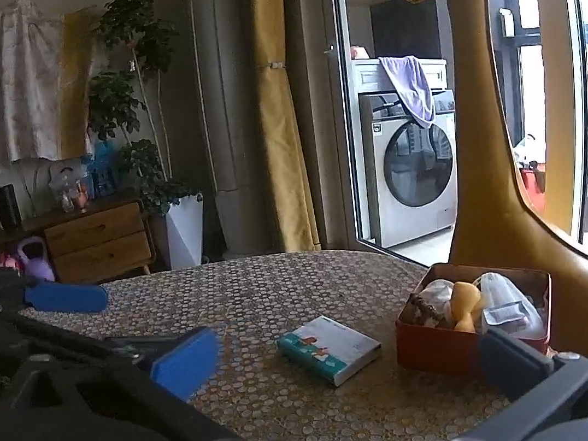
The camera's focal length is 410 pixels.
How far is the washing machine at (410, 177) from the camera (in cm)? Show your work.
True size: about 67.5 cm
Endpoints: (407, 111), (414, 238)
Size in the image = sqrt((414 - 407)^2 + (238 - 111)^2) = 127 px
Distance = focal length * true size / size in the image = 410 * 67.5 / 127 = 217.9 cm
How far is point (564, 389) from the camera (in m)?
0.072
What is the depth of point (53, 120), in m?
1.555
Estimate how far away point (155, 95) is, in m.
1.753
